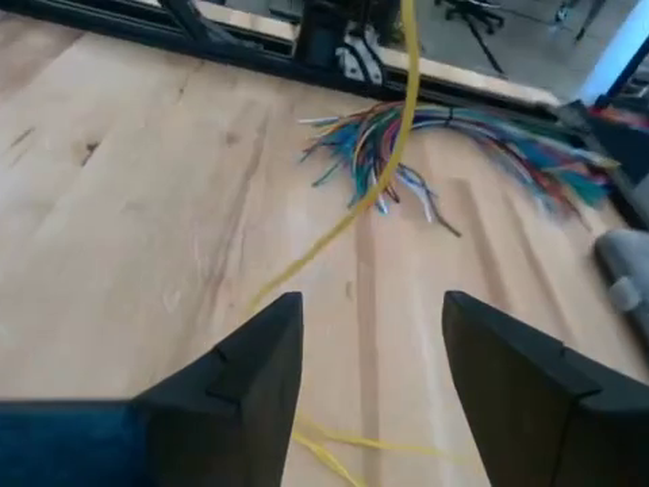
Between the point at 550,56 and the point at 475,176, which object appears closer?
the point at 475,176

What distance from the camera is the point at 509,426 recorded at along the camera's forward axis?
7.5 centimetres

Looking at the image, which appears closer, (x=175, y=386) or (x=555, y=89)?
(x=175, y=386)

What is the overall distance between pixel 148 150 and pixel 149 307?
0.16 metres

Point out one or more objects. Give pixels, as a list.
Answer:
- cord [349, 222]

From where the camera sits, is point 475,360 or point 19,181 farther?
point 19,181

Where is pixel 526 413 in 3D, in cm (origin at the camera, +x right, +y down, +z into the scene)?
(3.2, 2.7, 6.9)

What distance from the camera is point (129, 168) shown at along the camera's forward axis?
1.135 feet

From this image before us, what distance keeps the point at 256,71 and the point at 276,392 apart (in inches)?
19.37

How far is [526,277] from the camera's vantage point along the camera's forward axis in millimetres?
364

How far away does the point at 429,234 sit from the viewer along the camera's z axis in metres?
0.38

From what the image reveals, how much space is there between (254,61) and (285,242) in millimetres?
275

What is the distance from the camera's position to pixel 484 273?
35.6cm

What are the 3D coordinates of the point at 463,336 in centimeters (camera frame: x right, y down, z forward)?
(3.0, 2.0, 9.3)

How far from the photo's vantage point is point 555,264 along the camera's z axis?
38.6 centimetres

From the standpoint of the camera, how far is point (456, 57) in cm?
283.7

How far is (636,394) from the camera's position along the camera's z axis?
0.06 meters

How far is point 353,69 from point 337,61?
0.84 inches
